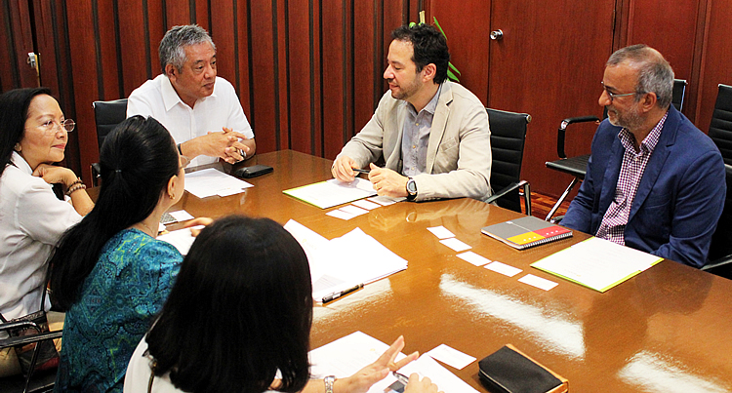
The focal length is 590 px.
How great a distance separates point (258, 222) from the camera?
1.02 m

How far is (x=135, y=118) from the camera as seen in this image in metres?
1.52

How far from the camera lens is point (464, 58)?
5.45 m

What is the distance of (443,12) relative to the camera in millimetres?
5465

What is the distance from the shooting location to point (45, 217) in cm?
187

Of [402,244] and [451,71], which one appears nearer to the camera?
[402,244]

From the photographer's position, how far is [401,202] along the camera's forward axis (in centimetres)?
249

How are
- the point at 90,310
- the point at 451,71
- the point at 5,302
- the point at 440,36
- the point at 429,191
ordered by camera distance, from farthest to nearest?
the point at 451,71 > the point at 440,36 > the point at 429,191 > the point at 5,302 > the point at 90,310

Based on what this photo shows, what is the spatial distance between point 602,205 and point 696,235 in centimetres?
41

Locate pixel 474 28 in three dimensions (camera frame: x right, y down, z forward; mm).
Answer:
(977, -1508, 5277)

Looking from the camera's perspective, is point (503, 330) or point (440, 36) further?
point (440, 36)

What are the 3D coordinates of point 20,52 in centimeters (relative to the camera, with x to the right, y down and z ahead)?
(-202, -85, 345)

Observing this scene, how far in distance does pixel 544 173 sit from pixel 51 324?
413 centimetres

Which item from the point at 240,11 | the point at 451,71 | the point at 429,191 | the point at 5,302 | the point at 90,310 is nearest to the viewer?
the point at 90,310

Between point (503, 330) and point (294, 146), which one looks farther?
point (294, 146)

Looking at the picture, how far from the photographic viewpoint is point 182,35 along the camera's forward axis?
2.99m

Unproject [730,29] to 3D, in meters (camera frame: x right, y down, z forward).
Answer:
(2.37, -1.08, 3.81)

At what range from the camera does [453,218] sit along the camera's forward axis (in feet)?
7.52

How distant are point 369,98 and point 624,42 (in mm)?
2090

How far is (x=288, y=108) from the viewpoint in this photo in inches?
190

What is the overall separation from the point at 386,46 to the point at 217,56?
160 cm

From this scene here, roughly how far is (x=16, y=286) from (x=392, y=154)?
1.85 meters

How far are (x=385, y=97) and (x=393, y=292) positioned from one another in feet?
5.71
